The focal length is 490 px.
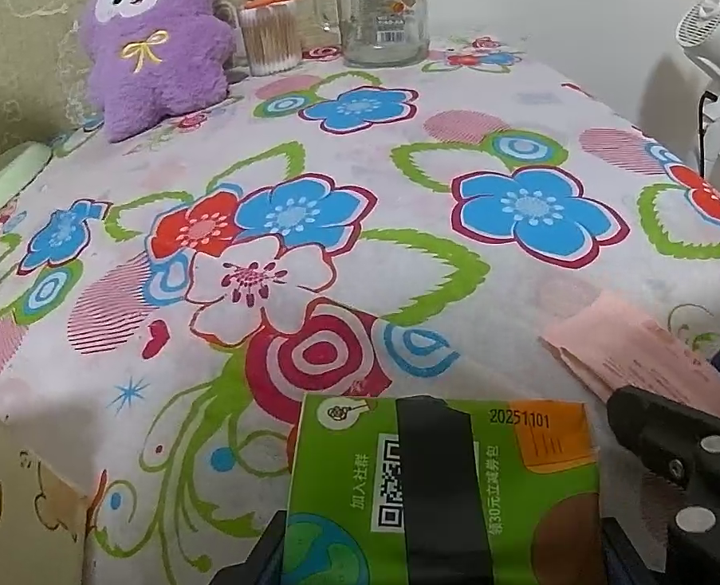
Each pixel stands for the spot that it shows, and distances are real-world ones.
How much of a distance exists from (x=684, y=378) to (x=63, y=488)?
198 millimetres

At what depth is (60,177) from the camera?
374 millimetres

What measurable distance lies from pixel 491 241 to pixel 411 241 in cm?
3.3

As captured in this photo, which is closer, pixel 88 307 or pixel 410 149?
pixel 88 307

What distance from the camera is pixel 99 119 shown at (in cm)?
48.7

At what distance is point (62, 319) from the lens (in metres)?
0.214

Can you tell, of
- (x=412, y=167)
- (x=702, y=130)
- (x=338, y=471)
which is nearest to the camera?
(x=338, y=471)

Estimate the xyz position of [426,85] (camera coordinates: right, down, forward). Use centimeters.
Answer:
(4.5, -16.5, 36.1)

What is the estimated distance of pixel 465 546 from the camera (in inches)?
3.52

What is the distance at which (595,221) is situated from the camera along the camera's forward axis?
0.206 metres

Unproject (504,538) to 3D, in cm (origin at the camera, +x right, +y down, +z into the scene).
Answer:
(2.9, 5.1, 8.9)

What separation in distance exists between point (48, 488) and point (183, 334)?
3.30 inches

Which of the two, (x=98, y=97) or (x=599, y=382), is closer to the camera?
(x=599, y=382)

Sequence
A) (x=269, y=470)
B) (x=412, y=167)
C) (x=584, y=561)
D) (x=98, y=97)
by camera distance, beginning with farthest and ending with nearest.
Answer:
(x=98, y=97) → (x=412, y=167) → (x=269, y=470) → (x=584, y=561)

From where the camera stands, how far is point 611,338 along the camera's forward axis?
0.146m

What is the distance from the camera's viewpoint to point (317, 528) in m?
0.095

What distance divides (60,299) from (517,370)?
0.741ft

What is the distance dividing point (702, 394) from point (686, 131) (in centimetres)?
75.2

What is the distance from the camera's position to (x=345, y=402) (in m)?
0.117

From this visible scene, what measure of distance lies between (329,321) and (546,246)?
95 mm

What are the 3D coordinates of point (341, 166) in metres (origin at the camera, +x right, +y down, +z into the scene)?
(-0.012, -0.070, 0.267)

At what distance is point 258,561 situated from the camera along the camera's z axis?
3.46 inches

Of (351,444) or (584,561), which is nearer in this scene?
(584,561)
